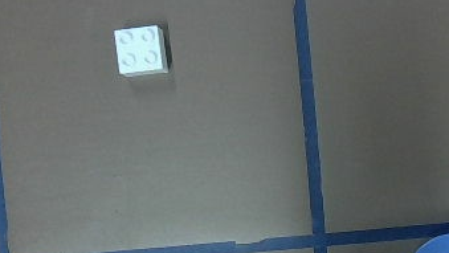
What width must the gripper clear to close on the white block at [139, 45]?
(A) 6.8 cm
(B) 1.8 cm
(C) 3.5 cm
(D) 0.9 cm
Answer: (C)
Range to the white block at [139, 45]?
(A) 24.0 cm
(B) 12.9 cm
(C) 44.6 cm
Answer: (C)
